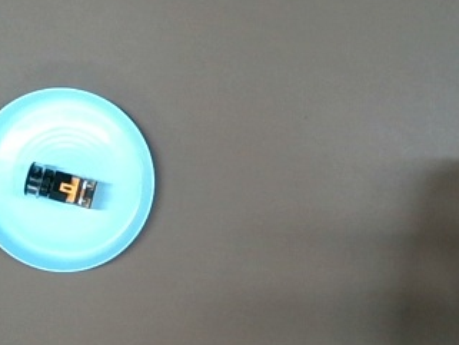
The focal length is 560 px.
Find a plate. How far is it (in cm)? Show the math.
Position in the image: (25, 238)
Edges: (62, 88), (62, 271)
Size in the image = 271 − 88 = 183 px
Real size ≈ 18.6 cm
Distance = focal length × real size / size in the image = 560 × 18.6 / 183 = 56.9 cm
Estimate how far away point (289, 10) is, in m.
0.568
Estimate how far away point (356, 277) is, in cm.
59.9
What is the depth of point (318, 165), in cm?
58.5
